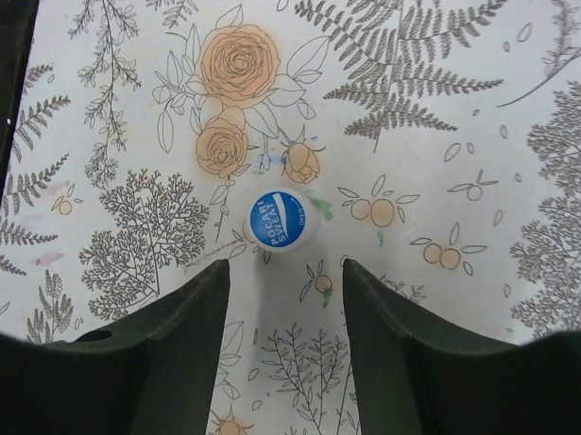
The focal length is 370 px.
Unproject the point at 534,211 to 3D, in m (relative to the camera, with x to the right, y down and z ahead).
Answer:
(0.108, -0.002, 0.163)

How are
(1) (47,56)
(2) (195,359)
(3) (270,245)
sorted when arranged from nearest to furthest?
(2) (195,359) < (3) (270,245) < (1) (47,56)

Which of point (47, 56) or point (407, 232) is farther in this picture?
point (47, 56)

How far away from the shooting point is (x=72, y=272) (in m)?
0.19

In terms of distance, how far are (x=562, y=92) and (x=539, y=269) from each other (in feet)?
0.26

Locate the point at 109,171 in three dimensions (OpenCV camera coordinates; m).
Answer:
(-0.093, -0.024, 0.189)

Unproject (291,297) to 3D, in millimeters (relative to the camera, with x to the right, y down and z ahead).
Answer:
(0, 39, 178)

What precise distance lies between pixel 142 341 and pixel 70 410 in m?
0.02

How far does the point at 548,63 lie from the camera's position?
0.529 ft

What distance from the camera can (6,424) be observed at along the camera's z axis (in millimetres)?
38

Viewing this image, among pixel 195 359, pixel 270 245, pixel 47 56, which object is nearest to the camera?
pixel 195 359

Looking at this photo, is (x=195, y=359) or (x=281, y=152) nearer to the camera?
(x=195, y=359)

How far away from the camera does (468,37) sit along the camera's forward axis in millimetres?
165

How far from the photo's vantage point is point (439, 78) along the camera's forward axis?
167mm

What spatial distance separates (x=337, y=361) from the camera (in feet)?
0.58

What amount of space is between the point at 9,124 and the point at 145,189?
3.47 inches

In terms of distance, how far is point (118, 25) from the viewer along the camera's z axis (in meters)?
0.19

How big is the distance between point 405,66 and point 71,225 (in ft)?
0.60

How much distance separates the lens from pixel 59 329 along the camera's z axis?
0.20 m

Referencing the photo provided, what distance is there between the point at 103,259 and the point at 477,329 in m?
0.19

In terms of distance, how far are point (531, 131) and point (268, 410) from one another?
0.583 ft

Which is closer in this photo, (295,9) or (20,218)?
(295,9)

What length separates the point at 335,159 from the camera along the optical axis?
174 mm
